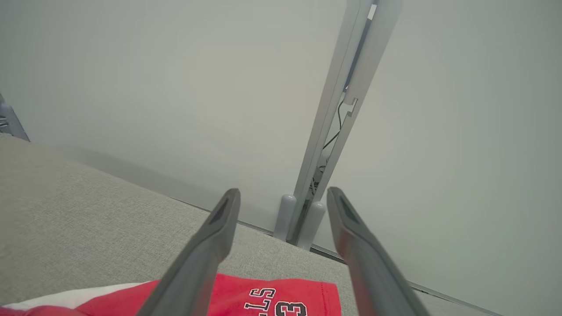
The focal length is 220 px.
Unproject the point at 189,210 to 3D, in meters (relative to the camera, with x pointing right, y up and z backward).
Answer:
(-0.126, -0.075, -0.301)

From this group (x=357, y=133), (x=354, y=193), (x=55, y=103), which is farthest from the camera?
(x=55, y=103)

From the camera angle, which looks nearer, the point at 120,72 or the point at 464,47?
the point at 464,47

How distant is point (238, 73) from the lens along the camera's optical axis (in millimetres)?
398

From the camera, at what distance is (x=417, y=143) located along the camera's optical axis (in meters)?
0.38

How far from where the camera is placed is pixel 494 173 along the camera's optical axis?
0.36 meters

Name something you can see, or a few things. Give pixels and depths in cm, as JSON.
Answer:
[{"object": "grey metal post", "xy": [330, 112], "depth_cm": 39.8}]

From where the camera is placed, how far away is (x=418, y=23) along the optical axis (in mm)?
301

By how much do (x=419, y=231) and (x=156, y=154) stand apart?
0.65m

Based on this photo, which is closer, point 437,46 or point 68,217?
point 68,217

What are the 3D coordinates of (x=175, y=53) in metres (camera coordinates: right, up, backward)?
(-0.198, 0.193, -0.405)

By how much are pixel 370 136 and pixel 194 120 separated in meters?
0.36

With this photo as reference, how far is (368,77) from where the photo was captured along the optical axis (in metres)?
0.35

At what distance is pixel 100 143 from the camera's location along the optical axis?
0.58 metres

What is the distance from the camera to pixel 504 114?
31.9 cm

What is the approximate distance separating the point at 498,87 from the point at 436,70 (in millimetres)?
92

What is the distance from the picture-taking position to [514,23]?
267 mm

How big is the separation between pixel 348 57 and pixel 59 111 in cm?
72.9
